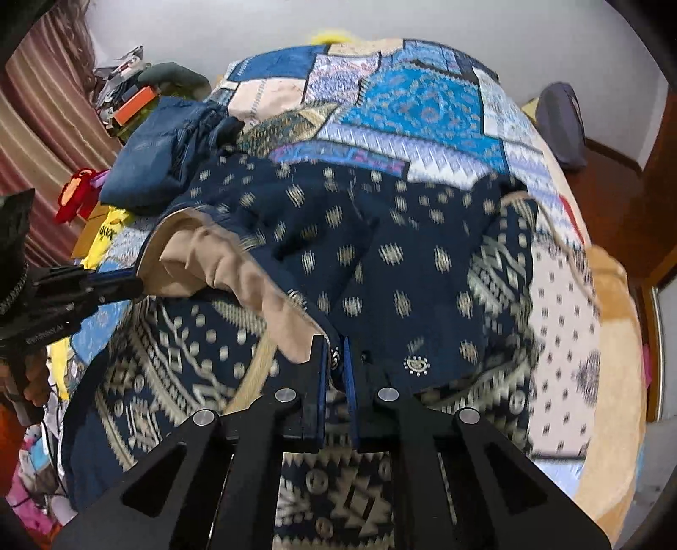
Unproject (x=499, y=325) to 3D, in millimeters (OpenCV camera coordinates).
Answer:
(110, 29, 144)

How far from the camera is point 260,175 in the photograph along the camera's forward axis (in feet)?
0.768

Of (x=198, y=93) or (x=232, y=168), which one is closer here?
(x=232, y=168)

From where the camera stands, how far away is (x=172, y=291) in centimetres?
18.8

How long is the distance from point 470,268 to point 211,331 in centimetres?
20.6

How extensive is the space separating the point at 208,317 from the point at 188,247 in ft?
0.203

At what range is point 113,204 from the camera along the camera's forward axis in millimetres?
347

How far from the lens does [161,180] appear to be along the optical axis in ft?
0.981

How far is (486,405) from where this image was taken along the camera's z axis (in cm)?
13.5

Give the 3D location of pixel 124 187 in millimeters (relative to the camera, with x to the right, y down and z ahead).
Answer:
(-351, -158, 320)

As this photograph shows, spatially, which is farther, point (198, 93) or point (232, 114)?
point (198, 93)

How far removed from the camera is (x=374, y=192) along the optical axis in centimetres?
21.2

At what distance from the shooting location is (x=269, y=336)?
17.2 cm

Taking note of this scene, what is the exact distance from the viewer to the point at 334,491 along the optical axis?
0.335 ft

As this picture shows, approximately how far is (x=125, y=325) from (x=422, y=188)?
0.299 m

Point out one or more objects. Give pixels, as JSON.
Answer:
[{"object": "dark grey cushion", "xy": [563, 122]}]

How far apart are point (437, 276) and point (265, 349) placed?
0.120 metres
